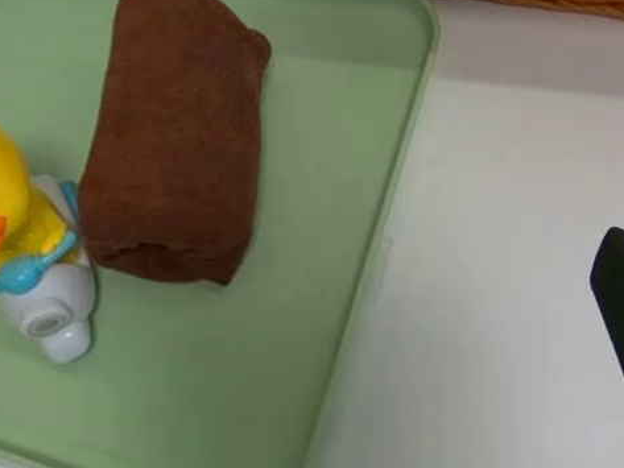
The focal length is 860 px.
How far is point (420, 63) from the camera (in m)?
0.40
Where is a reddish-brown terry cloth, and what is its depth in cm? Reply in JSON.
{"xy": [168, 187], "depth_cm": 33.8}
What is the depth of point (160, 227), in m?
0.34
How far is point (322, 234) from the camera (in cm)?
37.9
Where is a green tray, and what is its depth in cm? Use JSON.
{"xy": [168, 422], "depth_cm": 36.4}
